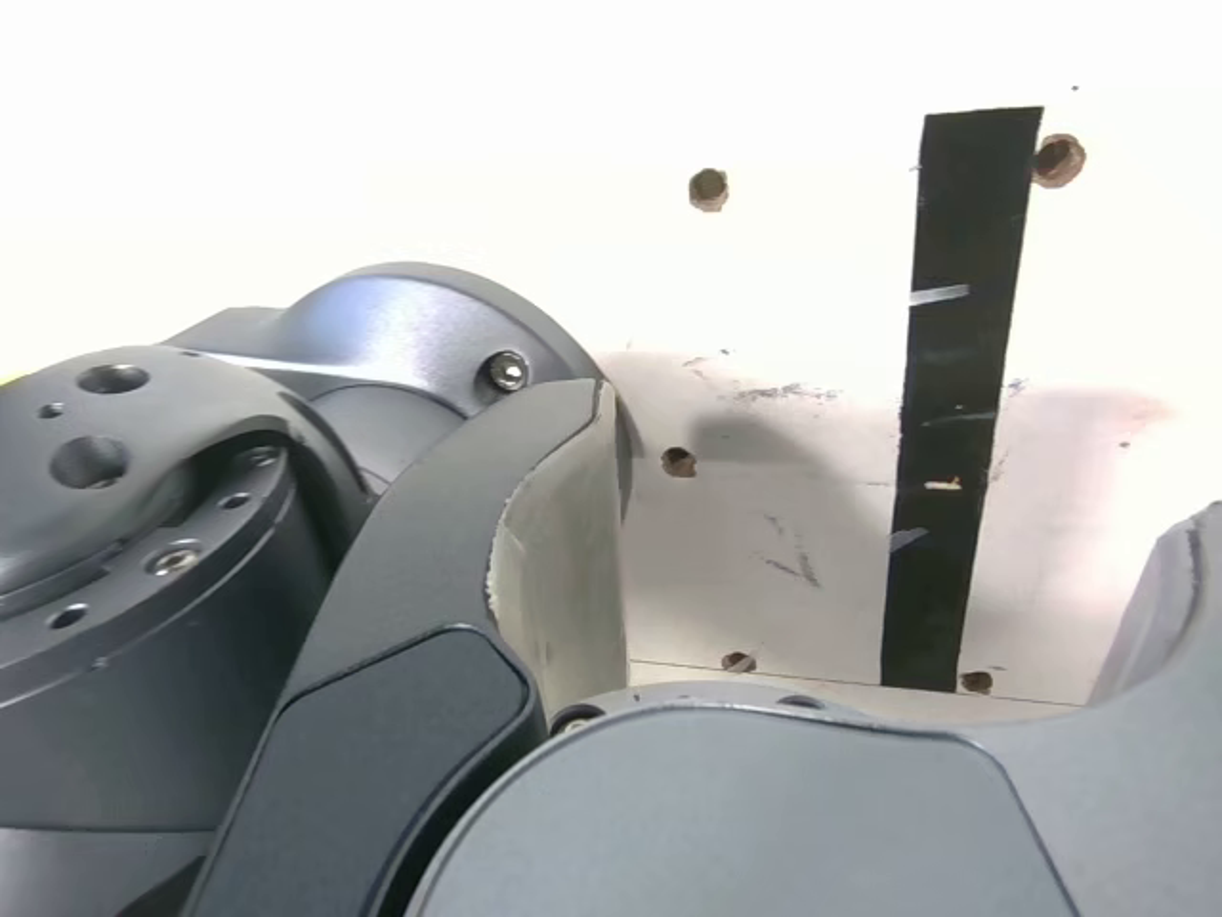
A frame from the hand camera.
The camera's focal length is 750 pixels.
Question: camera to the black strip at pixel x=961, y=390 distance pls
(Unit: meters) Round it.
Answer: 0.16 meters.

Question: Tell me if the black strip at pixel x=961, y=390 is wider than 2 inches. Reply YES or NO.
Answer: NO.

